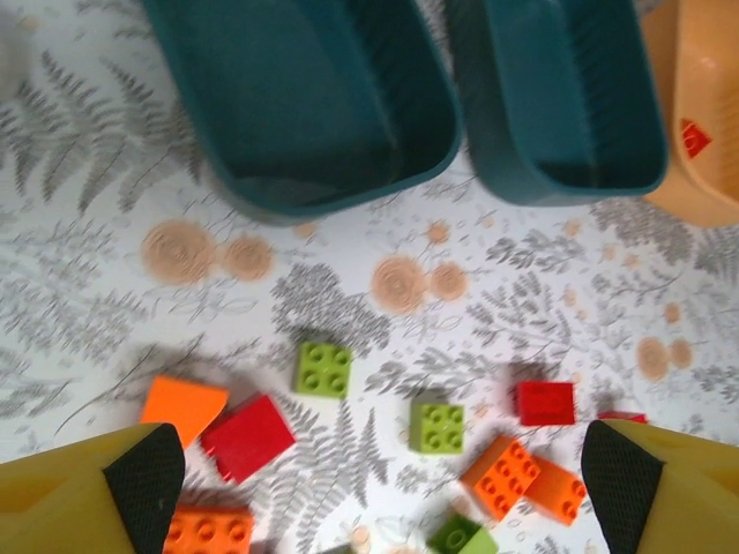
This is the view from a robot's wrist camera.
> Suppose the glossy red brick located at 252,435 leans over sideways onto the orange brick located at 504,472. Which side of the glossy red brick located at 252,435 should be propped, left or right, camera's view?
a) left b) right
b) right
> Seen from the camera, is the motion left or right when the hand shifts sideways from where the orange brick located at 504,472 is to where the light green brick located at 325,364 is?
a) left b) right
a) left
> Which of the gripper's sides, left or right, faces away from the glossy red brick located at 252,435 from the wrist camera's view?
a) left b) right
b) right
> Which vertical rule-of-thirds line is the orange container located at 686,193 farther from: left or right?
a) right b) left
b) left
